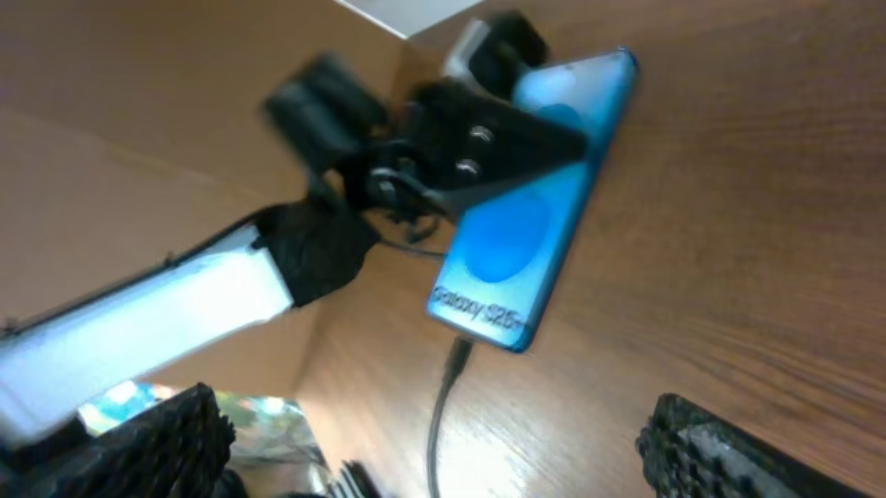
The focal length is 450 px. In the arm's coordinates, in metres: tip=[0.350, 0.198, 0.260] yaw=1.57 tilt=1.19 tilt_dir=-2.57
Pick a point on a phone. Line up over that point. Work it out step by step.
Phone: at (515, 233)
Spot straight below the gripper: (854, 450)
Gap right in the image ≈ -0.051 m
Gap up in the image ≈ 0.092 m
Image right, in the arm's axes = (cos(yaw), sin(yaw)) = (cos(1.57), sin(1.57)) = (0.001, 1.000)
Image up, in the arm's axes = (-sin(yaw), cos(yaw)) = (-1.000, 0.001)
Move = gap right × image right + gap up × image up = -0.051 × (0.001, 1.000) + 0.092 × (-1.000, 0.001) = (-0.092, -0.051) m
Target = tip + move = (0.350, 0.198) + (-0.092, -0.051) = (0.258, 0.147) m
Length of the move = √((-0.092)² + (-0.051)²) = 0.105 m
Lined up before the move (within 0.02 m)? 0.105 ≥ 0.02, so no
